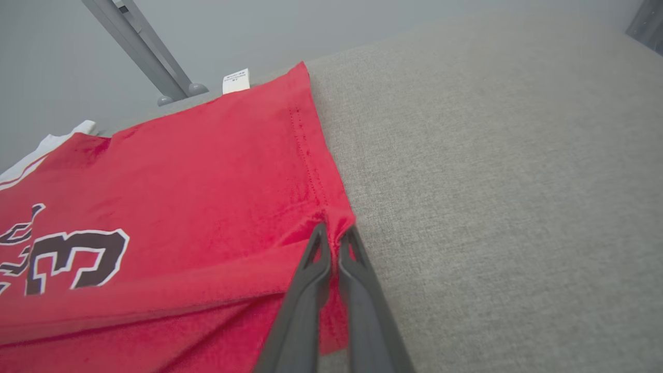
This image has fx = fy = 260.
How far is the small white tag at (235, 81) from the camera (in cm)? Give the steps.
Actual span ≈ 2.5 cm
Edge pixels: (222, 84), (249, 78)
Span in the image = sqrt((249 - 222)^2 + (84 - 78)^2) = 28 px
Depth = focal length * actual span / span in the image = 260 * 2.5 / 28 = 23.2 cm
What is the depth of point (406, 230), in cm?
12.5
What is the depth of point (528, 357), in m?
0.090
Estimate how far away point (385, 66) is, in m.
0.207
